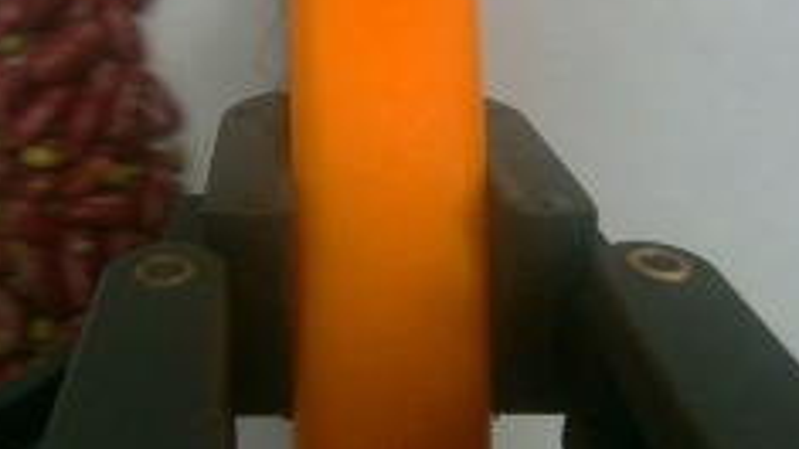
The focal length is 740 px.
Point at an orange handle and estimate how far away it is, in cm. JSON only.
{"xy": [389, 158], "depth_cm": 7.3}
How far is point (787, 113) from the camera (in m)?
0.165
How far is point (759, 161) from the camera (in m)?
0.163
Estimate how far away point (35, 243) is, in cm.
13.9
